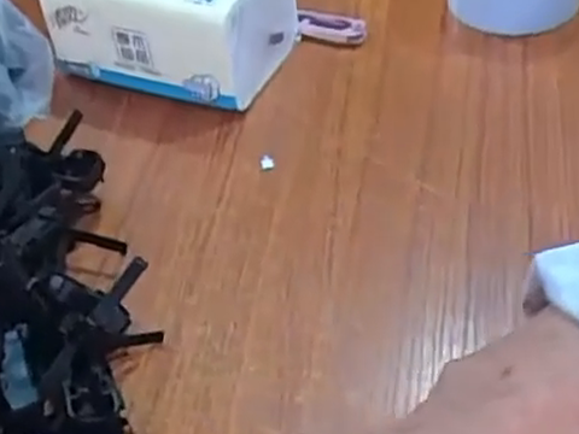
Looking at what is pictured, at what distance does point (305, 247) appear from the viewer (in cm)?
43.0

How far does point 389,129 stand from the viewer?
47.5cm

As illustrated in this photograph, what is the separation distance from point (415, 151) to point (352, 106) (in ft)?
0.180

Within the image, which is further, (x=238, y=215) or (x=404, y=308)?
(x=238, y=215)

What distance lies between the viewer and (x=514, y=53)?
1.689ft

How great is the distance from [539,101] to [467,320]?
6.12 inches

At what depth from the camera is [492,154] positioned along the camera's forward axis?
0.458 metres

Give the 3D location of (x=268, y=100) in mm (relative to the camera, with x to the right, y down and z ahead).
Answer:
(-13, -70, 503)

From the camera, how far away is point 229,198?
1.495 feet

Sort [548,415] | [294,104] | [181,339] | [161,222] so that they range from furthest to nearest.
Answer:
[294,104] → [161,222] → [181,339] → [548,415]

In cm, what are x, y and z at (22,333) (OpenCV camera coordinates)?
(-11.5, 5.0, 34.7)

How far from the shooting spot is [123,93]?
520 mm

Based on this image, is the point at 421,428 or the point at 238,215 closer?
the point at 421,428

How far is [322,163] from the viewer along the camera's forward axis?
469mm

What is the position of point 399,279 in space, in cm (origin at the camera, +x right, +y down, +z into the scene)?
(5.4, 3.1, 40.9)

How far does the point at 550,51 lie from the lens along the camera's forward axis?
1.697ft

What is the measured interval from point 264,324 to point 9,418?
0.418 ft

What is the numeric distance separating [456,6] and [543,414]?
334mm

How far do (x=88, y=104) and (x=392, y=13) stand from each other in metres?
0.210

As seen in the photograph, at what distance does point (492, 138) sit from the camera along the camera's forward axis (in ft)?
1.524

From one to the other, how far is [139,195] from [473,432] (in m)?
0.258

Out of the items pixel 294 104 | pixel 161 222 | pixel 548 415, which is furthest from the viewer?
pixel 294 104
